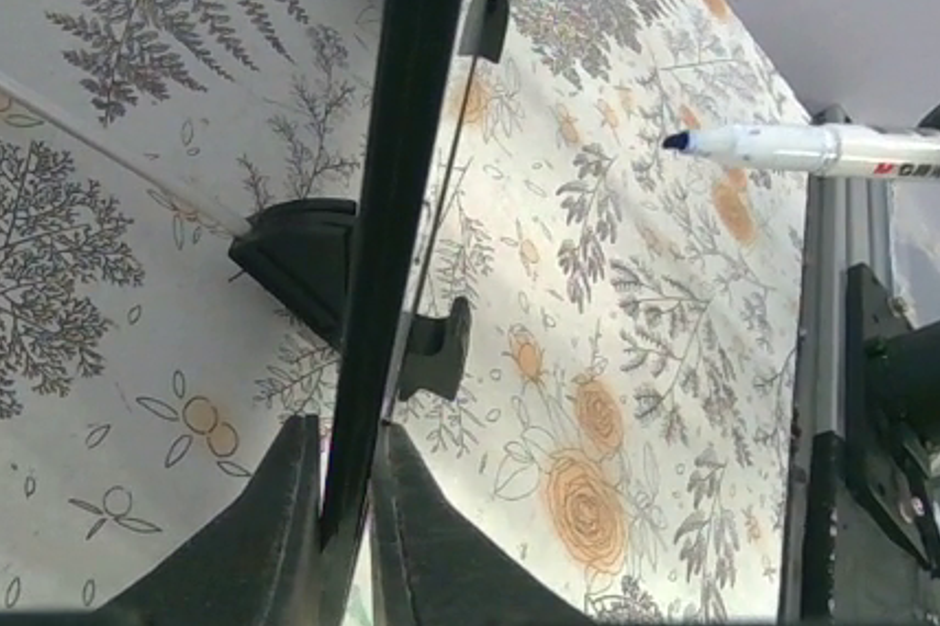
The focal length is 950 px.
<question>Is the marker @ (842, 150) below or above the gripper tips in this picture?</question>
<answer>Above</answer>
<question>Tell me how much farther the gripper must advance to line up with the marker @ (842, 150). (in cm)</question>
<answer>Roughly 5.4 cm</answer>
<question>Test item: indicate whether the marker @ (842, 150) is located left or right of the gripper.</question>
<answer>Right</answer>
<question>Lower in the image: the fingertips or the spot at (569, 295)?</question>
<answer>The fingertips</answer>
